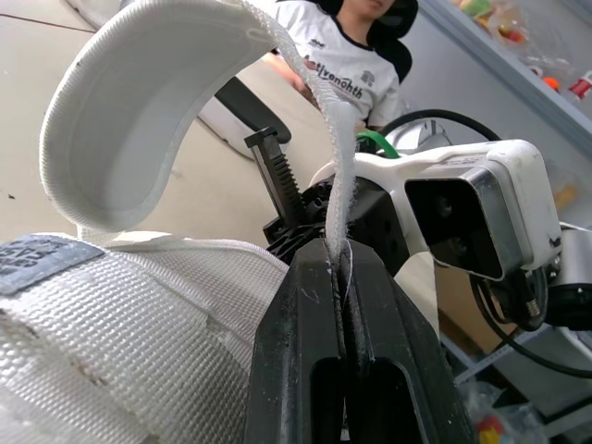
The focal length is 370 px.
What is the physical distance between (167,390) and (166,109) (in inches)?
3.05

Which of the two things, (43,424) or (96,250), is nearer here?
(43,424)

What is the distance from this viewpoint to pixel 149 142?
0.11 metres

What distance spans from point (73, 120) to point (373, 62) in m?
1.06

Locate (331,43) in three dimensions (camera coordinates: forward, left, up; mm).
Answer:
(996, -90, 491)

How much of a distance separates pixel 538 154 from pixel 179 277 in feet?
0.39

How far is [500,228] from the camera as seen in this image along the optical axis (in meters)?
0.12

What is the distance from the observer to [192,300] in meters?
0.09

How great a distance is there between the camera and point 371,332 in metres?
0.06

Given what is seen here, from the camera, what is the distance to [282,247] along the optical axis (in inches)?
6.44

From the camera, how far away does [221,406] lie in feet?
0.24

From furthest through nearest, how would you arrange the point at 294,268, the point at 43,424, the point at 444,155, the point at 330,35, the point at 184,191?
the point at 330,35
the point at 184,191
the point at 444,155
the point at 294,268
the point at 43,424

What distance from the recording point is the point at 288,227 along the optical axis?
17.3 centimetres

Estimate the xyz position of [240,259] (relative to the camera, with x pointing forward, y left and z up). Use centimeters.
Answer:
(11.1, 1.8, -1.1)

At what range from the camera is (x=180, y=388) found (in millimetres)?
68

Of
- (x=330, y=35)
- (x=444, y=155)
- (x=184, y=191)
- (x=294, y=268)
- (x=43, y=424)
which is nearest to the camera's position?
(x=43, y=424)

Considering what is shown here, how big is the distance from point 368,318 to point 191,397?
37 mm

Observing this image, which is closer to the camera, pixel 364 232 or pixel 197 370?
pixel 197 370

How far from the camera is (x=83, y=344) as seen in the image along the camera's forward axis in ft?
0.21

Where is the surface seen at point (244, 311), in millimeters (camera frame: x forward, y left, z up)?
(96, 14, -23)

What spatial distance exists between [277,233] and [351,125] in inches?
3.98

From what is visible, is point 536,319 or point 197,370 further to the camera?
point 536,319

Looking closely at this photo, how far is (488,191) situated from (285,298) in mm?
83
